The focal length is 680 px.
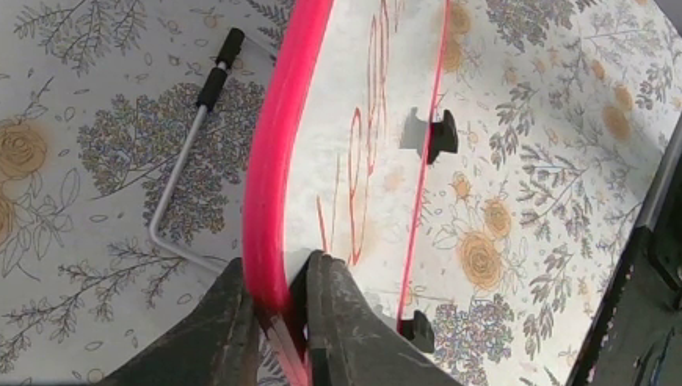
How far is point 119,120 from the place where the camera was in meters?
0.353

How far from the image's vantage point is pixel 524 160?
1.799ft

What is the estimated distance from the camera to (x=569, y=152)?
590 mm

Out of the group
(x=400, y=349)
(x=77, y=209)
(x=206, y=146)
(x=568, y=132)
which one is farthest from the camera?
(x=568, y=132)

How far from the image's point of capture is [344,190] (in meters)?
0.175

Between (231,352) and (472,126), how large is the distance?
456mm

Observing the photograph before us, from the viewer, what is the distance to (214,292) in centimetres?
11.6

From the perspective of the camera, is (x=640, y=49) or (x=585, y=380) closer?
(x=585, y=380)

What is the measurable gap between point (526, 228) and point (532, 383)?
116mm

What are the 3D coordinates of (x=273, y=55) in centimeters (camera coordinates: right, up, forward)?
(-4.4, 8.8, 43.0)

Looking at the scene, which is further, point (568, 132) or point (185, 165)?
point (568, 132)

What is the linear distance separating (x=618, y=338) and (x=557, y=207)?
0.111 metres

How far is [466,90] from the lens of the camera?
1.759 ft

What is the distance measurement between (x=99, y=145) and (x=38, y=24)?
7.2 centimetres

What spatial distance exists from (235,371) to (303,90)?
0.054 metres

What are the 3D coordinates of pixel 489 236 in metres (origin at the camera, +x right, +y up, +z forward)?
(0.107, -0.031, 0.494)

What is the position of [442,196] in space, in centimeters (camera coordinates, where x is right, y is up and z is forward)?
(7.1, -0.3, 47.9)

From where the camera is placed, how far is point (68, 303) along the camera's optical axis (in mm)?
307

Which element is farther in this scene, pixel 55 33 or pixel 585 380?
pixel 585 380

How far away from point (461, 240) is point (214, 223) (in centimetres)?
18.9

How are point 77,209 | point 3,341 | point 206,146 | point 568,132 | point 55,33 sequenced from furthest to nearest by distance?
point 568,132, point 206,146, point 55,33, point 77,209, point 3,341

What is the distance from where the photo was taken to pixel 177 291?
34.1 centimetres

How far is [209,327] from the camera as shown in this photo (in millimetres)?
97
